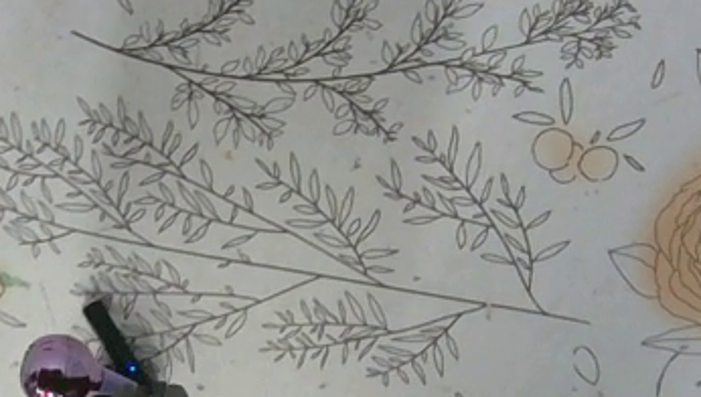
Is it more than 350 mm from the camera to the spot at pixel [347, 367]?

no

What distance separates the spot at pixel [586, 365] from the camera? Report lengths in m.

Maybe 0.227 m.

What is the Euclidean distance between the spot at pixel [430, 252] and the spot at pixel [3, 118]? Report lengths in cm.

I'd say 10.8 cm.

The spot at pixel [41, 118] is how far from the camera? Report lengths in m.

0.205 m from the camera.

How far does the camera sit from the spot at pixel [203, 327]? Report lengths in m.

About 0.220 m from the camera.

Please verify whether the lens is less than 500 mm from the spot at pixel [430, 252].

yes

